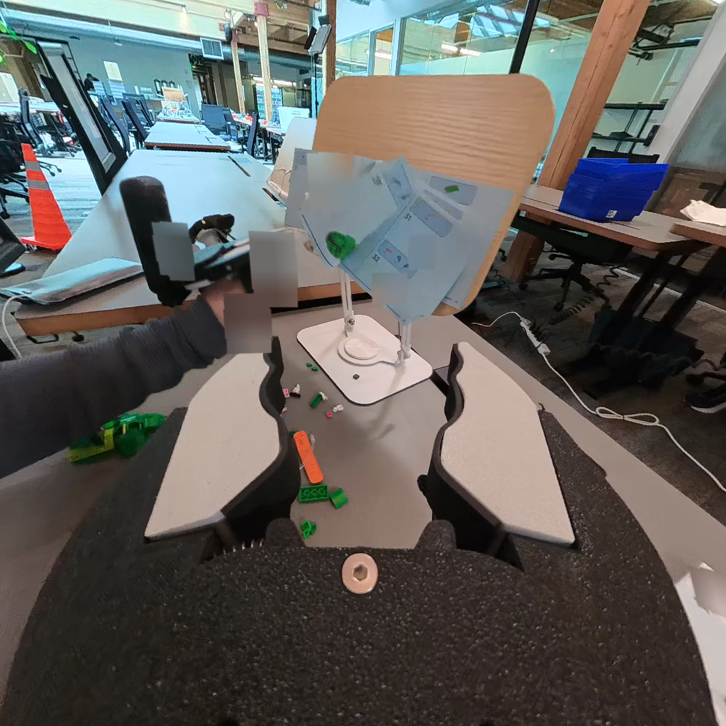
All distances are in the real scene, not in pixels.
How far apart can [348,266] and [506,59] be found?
17.320ft

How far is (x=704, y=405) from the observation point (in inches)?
61.30

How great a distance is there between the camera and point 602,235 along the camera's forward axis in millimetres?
1302

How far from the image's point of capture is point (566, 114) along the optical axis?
6.893ft

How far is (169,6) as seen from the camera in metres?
4.77

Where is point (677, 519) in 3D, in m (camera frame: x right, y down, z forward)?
(0.363, 0.180, 0.351)

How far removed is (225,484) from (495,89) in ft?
1.31

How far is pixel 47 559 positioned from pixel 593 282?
3.67 metres

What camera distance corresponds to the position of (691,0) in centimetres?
262.8

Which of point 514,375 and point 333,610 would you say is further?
point 514,375

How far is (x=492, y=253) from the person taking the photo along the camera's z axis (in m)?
0.32

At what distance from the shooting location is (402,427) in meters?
0.42

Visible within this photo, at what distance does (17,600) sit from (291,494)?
35.6 centimetres

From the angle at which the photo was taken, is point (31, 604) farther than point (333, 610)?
Yes

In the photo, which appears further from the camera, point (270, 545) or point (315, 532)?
point (315, 532)

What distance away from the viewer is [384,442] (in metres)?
0.40

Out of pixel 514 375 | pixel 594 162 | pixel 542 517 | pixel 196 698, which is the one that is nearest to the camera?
pixel 196 698

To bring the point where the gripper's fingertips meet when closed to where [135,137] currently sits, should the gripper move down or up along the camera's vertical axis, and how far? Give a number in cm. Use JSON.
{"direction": "up", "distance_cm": 284.4}

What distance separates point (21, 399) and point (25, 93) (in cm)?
647.5

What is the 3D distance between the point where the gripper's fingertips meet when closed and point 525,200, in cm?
199.7

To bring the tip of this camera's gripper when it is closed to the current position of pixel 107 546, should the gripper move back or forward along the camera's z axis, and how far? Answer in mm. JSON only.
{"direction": "back", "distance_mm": 87}

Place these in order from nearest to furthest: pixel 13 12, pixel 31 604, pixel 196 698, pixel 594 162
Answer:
pixel 196 698 < pixel 31 604 < pixel 594 162 < pixel 13 12

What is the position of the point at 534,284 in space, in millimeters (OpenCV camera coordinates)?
(1535, -704, 2721)

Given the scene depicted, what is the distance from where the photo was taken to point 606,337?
5.555 feet

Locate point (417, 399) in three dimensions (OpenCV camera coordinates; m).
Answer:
(0.084, 0.056, 0.472)

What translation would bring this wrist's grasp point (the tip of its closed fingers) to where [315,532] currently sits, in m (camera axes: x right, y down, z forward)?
(-0.049, 0.182, 0.167)

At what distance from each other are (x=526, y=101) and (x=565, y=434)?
338mm
